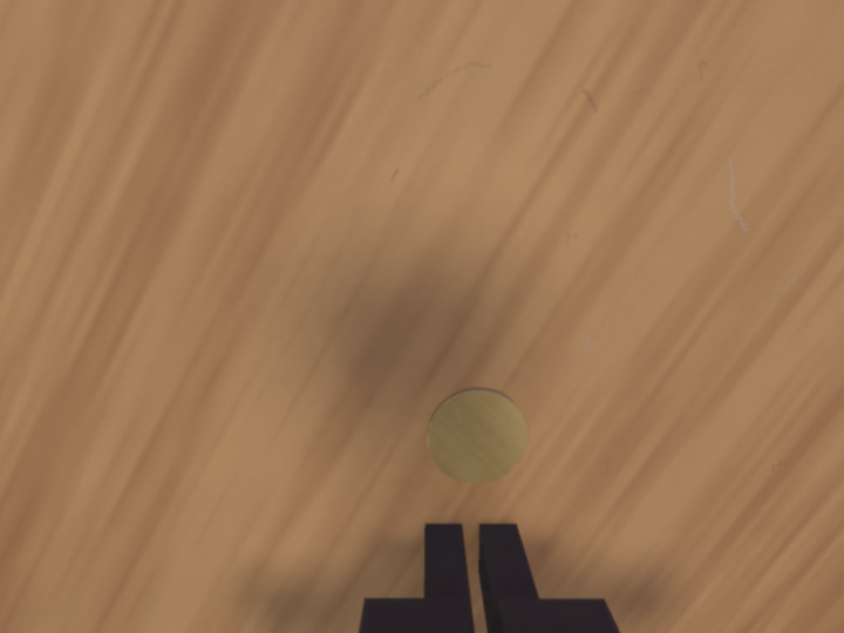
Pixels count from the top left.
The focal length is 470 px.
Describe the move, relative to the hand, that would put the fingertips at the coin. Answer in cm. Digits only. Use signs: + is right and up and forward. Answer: (0.1, 3.0, -0.2)
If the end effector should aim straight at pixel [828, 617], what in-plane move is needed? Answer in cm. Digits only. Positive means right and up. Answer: (9.6, -2.4)
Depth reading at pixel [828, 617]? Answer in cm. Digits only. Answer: 12.5
